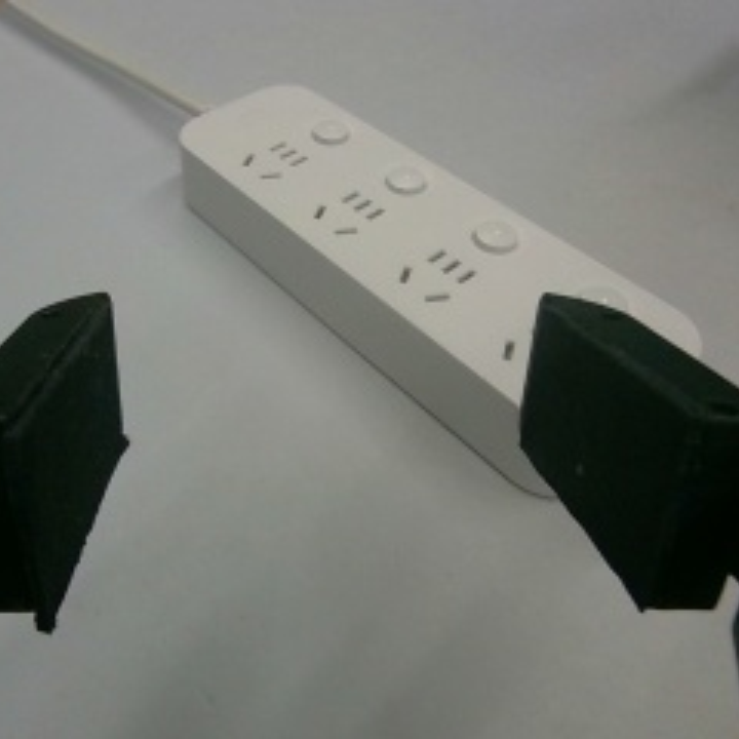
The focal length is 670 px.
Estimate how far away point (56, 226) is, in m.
0.290
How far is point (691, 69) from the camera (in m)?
0.360
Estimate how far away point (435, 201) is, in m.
0.245
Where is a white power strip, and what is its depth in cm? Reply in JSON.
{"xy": [411, 260], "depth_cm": 22.5}
